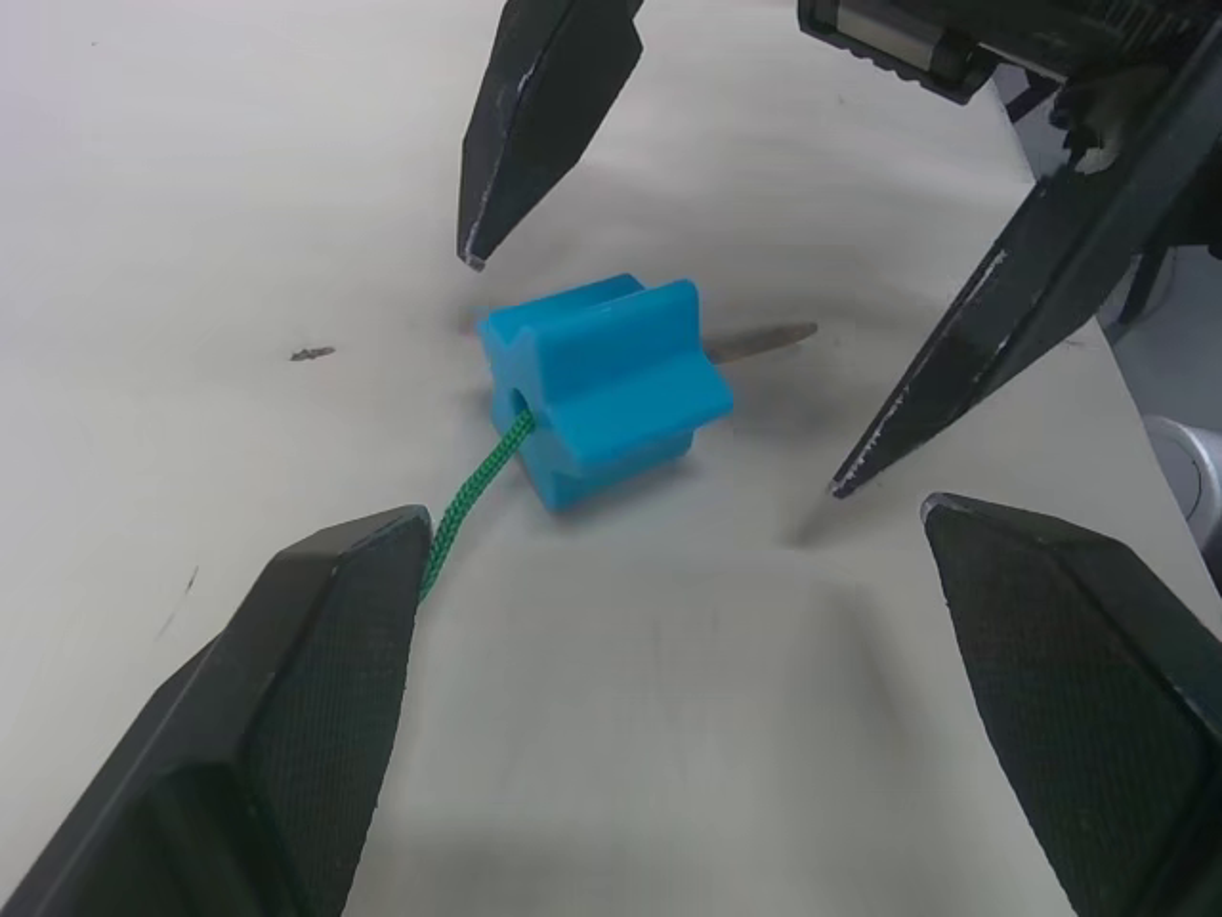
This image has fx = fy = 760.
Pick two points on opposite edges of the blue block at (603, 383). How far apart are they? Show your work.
True size ~ 3.2 cm
Edge pixels: (573, 288), (633, 474)
Size in pixels = sqrt((633 - 573)**2 + (474 - 288)**2) = 195 px
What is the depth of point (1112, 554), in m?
0.073
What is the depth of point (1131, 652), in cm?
6.2
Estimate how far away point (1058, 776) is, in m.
0.072
